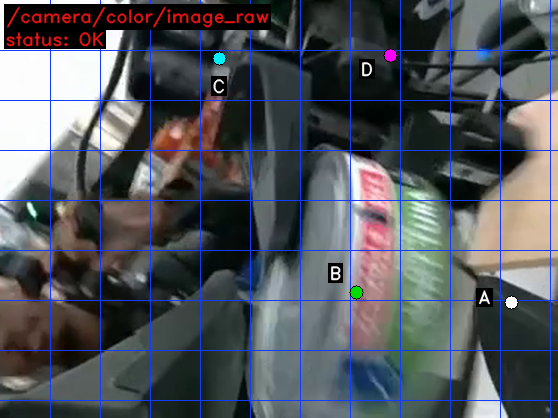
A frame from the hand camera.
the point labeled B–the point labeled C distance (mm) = 129
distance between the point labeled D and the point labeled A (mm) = 158
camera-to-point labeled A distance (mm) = 86
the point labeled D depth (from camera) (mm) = 217
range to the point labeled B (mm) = 134
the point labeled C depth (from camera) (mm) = 214
